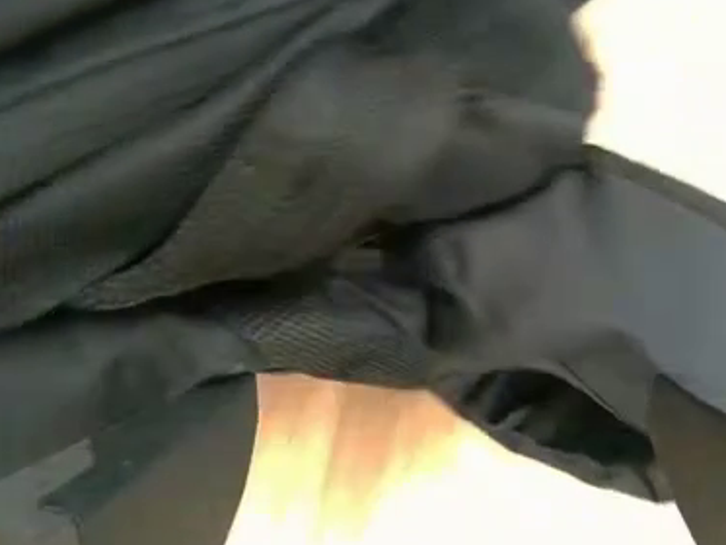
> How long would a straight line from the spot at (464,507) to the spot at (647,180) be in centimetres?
10.3 cm
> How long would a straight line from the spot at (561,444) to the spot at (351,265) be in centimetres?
7.0 cm
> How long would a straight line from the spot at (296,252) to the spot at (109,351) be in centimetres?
4.8 cm
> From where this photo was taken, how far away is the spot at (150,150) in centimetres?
13.4 cm
